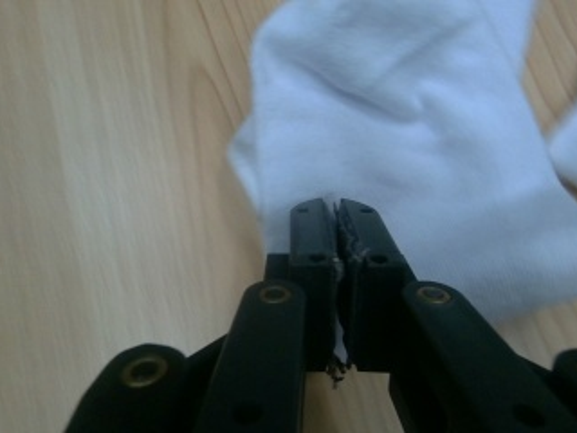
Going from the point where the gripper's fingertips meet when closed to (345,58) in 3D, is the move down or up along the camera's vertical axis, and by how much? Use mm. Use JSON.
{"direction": "up", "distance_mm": 51}

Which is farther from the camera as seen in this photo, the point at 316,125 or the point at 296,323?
the point at 316,125

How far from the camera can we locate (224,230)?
116 mm

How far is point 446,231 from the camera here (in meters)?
0.098

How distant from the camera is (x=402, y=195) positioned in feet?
0.335

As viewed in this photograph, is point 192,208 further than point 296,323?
Yes

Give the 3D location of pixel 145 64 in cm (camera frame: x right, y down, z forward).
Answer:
(-4.6, -4.9, 12.6)

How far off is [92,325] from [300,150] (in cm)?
7.4

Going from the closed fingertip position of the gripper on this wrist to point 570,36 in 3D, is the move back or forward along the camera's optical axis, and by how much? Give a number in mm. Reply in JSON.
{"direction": "forward", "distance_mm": 24}

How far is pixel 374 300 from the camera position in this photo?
0.249 ft

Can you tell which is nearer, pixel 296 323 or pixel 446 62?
pixel 296 323

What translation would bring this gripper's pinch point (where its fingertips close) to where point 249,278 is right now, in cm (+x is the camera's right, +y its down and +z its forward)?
(-2.1, 1.1, 0.0)

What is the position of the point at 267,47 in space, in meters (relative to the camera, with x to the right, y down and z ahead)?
(-0.006, -0.048, 0.111)

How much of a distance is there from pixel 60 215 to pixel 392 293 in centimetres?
9.6

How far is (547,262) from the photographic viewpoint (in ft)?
0.313

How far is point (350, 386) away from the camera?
0.106 metres

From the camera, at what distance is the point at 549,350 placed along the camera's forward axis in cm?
11.1

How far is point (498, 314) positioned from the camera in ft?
0.308

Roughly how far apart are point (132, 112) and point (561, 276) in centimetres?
13.0

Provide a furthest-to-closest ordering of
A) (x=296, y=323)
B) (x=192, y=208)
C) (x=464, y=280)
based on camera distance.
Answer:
(x=192, y=208) > (x=464, y=280) > (x=296, y=323)

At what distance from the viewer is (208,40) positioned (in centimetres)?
12.9

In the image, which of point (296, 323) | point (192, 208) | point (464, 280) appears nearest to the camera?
point (296, 323)

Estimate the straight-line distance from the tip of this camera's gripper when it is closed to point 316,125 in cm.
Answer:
3.2

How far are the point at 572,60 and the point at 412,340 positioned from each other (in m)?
0.128

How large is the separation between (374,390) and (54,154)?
116 millimetres

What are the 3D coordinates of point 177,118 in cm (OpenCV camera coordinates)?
(-3.5, -3.1, 12.3)

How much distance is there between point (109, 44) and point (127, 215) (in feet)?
0.191
